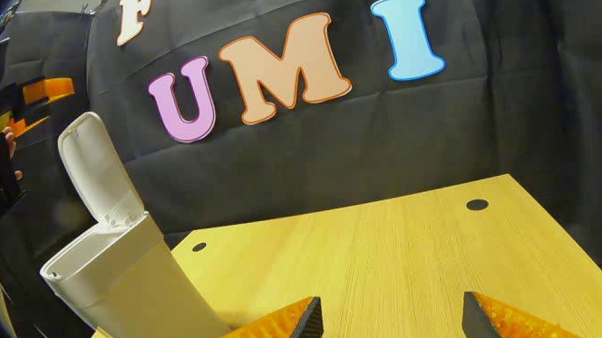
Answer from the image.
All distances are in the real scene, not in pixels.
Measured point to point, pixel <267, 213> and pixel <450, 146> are 65.1 centimeters apart.
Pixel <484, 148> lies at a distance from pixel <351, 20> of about 59.6 centimeters.
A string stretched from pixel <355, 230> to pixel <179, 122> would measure 74.1 centimeters.
